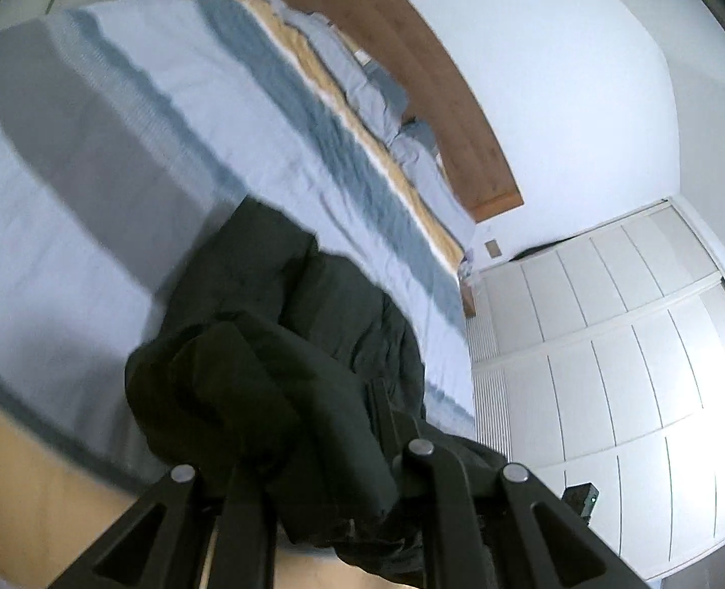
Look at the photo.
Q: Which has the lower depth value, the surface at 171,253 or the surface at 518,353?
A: the surface at 171,253
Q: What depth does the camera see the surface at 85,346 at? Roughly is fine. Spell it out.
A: two hundred six millimetres
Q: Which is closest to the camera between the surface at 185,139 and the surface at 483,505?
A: the surface at 483,505
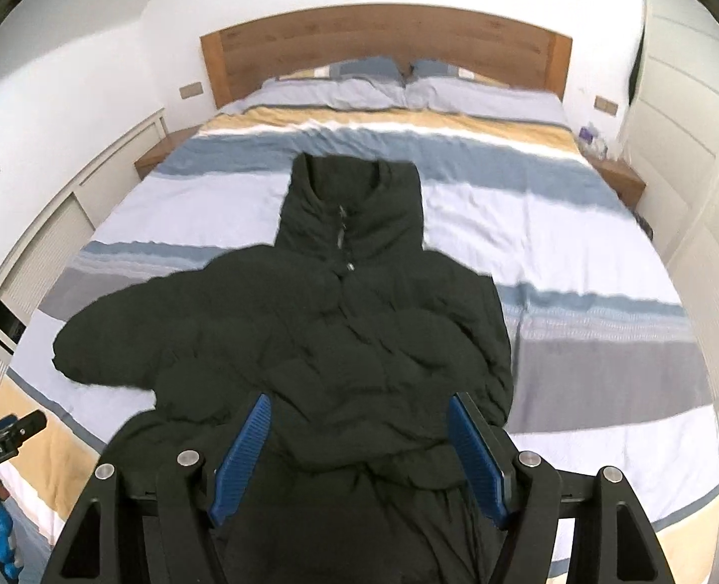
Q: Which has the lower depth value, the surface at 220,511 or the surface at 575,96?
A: the surface at 220,511
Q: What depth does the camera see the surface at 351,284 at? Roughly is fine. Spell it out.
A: four hundred seventy-nine millimetres
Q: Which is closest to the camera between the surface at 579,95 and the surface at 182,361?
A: the surface at 182,361
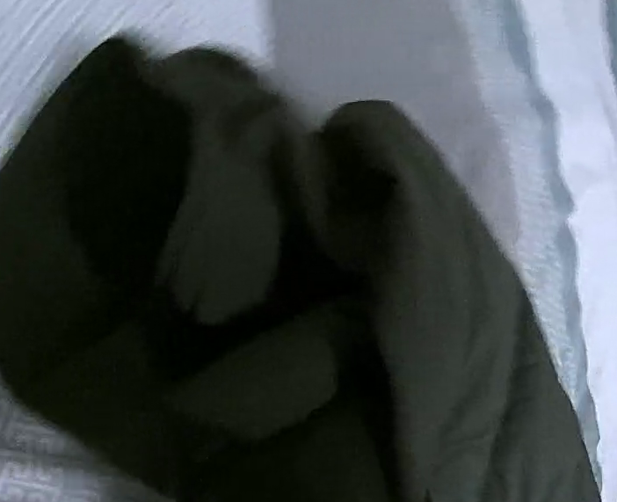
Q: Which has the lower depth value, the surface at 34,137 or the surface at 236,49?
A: the surface at 34,137
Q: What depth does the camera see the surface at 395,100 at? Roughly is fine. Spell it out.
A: two hundred thirteen millimetres
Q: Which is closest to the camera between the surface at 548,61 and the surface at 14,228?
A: the surface at 14,228
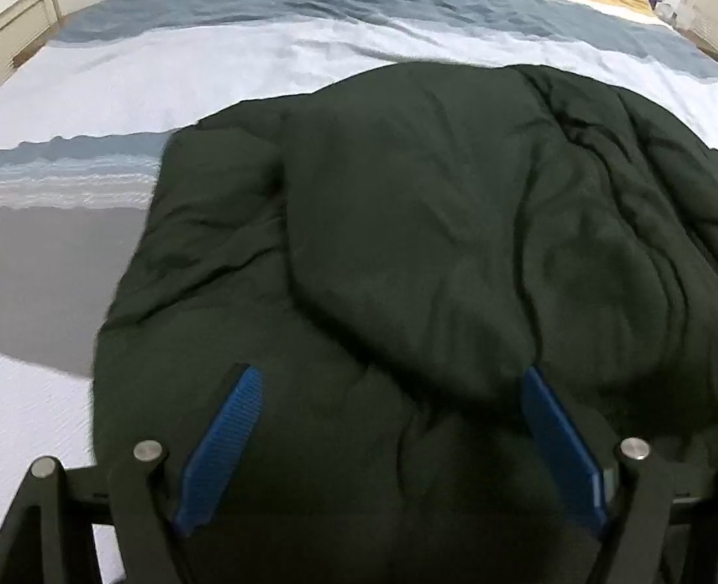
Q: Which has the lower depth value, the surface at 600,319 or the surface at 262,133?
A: the surface at 600,319
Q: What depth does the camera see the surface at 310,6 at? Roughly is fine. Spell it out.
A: five hundred fifty-six millimetres
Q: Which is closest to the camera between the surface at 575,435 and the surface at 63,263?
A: the surface at 575,435
